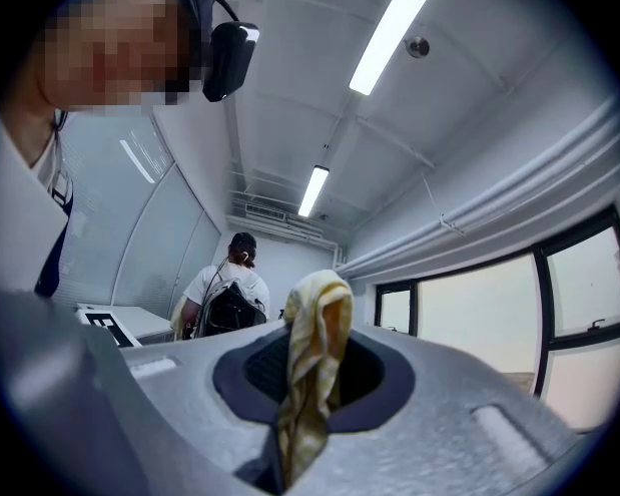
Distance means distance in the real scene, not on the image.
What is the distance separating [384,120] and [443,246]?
179.9 centimetres

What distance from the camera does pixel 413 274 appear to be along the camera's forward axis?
1.996m

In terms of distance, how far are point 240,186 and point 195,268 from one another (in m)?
2.235

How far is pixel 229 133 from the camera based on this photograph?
2.186 m

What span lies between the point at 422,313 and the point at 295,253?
3.112 meters

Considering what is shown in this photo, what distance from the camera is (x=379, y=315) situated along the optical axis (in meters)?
2.836

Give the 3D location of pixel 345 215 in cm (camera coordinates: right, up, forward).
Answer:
(87.5, 80.1, 366.9)

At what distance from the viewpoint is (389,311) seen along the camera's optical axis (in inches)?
104.02

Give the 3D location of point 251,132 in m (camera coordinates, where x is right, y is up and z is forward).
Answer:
(-0.968, 1.899, 2.047)

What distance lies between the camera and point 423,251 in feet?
6.004

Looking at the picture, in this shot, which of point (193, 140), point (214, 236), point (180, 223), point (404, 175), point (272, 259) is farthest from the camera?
point (272, 259)

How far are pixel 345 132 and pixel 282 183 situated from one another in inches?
71.43

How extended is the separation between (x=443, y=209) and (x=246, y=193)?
136.18 inches

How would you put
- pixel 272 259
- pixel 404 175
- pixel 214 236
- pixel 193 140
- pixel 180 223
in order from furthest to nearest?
1. pixel 272 259
2. pixel 214 236
3. pixel 404 175
4. pixel 180 223
5. pixel 193 140

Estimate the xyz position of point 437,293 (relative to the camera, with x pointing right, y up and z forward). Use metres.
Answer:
(1.842, -0.666, 1.770)

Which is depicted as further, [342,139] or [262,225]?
[262,225]

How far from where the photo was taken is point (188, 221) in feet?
6.726

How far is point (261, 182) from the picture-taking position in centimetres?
319.6

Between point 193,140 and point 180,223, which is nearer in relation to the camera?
point 193,140

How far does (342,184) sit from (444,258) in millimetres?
2139

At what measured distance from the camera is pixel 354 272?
3165mm

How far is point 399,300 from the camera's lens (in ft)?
8.071
